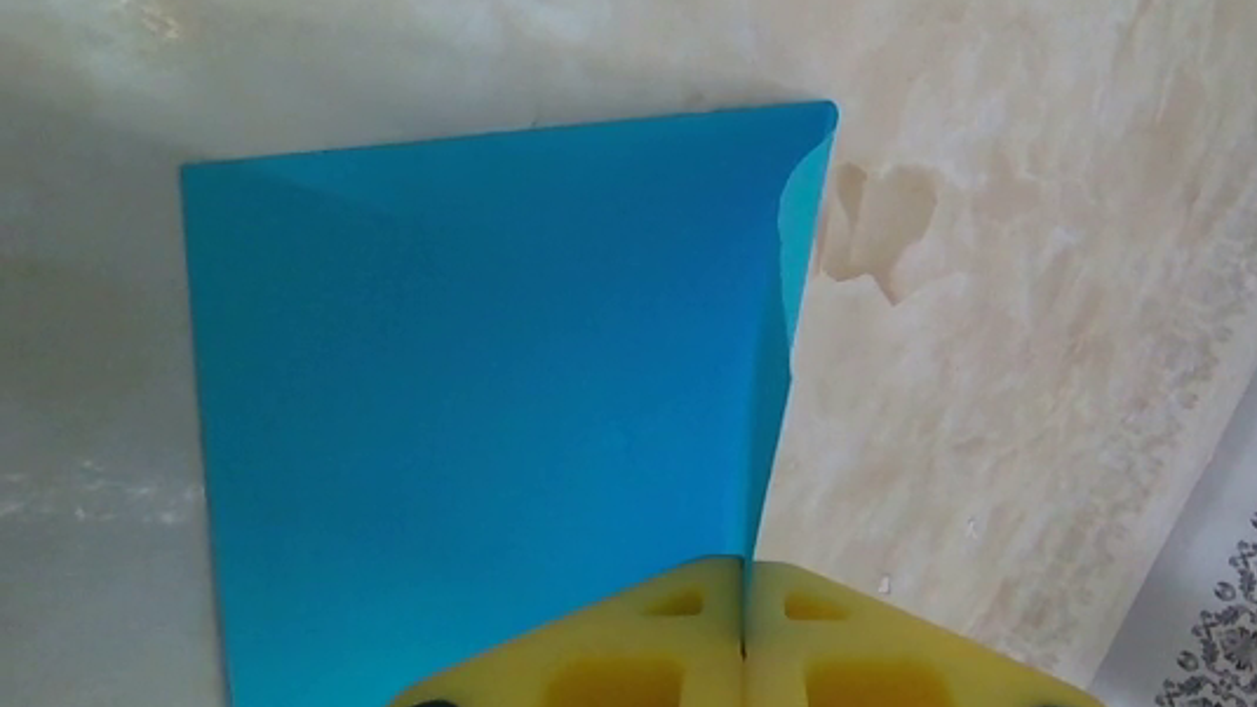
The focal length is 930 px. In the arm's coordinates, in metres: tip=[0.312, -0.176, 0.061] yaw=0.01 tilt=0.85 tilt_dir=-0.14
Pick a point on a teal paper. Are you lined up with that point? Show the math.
Teal paper: at (494, 358)
Going straight down, the gripper lands at: (481, 409)
Gap right in the image ≈ 0.003 m
Gap up in the image ≈ 0.006 m
Image right, in the arm's axes = (cos(yaw), sin(yaw)) = (cos(0.01), sin(0.01)) = (1.000, 0.010)
Image up, in the arm's axes = (-sin(yaw), cos(yaw)) = (-0.010, 1.000)
Move = gap right × image right + gap up × image up = 0.003 × (1.000, 0.010) + 0.006 × (-0.010, 1.000) = (0.003, 0.006) m
New position = tip + move = (0.312, -0.176) + (0.003, 0.006) = (0.315, -0.170) m
Distance to move = √(0.003² + 0.006²) = 0.007 m
Lined up (within 0.02 m)? 0.007 < 0.02, so yes
